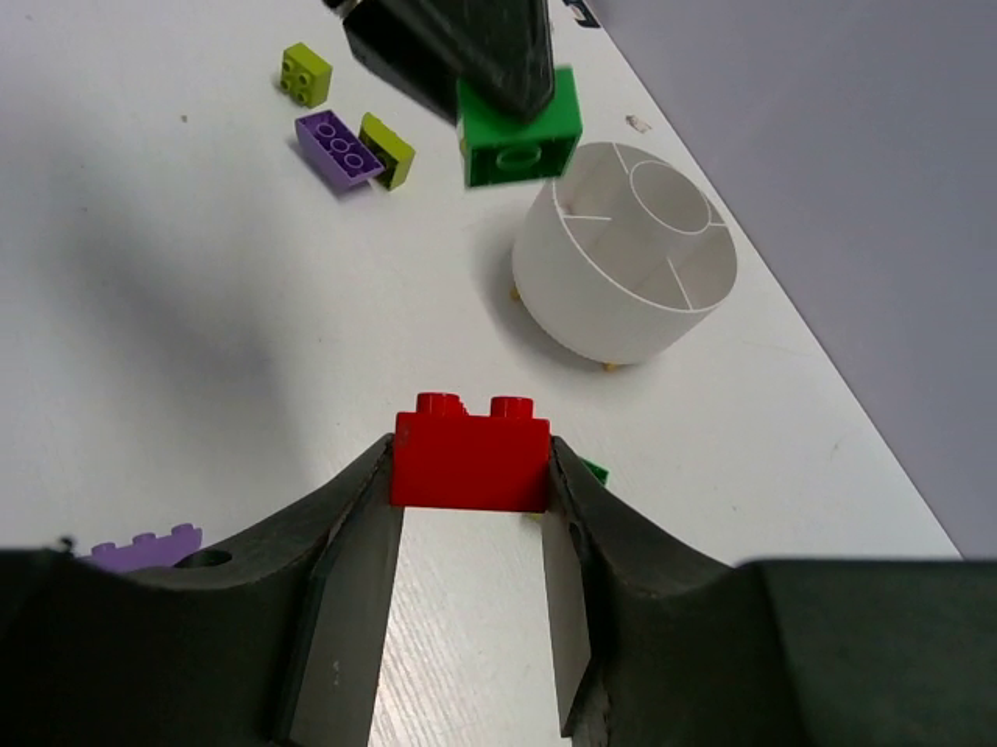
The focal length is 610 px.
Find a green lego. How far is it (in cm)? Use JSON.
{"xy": [306, 73], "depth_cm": 45.3}
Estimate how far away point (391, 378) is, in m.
0.394
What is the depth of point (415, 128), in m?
0.512
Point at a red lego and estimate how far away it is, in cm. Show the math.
Location: (458, 459)
Edge pixels: (393, 448), (548, 455)
Span in pixels = sqrt((548 - 393)^2 + (455 - 448)^2) = 155 px
True span ≈ 3.1 cm
Distance from the camera = focal length * true span / span in pixels = 610 * 3.1 / 155 = 12.2 cm
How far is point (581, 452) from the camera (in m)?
0.424
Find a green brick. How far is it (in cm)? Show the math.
Location: (503, 148)
Edge pixels: (464, 133), (580, 119)
Span in pixels = sqrt((580 - 464)^2 + (133 - 119)^2) = 117 px
True span ≈ 3.1 cm
Distance from the camera = focal length * true span / span in pixels = 610 * 3.1 / 117 = 16.2 cm
